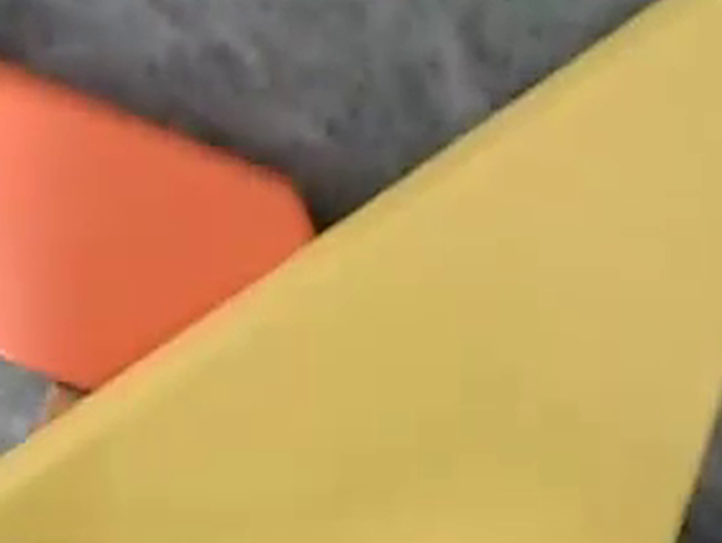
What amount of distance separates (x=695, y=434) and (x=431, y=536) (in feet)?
0.09

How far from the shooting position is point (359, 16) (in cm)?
10.6

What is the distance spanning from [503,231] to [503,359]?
0.01 m

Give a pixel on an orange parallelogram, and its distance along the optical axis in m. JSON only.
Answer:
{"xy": [47, 195], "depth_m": 0.108}

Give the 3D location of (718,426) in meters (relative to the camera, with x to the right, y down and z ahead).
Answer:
(0.035, 0.015, 0.121)

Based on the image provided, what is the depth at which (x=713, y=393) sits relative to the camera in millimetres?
117

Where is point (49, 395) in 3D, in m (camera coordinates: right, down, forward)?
(-0.033, 0.013, 0.120)

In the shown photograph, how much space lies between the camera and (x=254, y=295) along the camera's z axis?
112 mm

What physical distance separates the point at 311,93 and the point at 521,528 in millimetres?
49

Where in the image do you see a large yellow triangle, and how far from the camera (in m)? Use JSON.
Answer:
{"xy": [464, 385], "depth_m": 0.115}

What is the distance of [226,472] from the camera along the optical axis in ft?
0.38

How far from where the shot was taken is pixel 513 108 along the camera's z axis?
0.357ft

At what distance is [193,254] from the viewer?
112 mm

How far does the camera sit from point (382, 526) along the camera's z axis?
12.0 centimetres

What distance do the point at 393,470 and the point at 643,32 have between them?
0.05 meters

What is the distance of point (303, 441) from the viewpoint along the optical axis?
116 millimetres
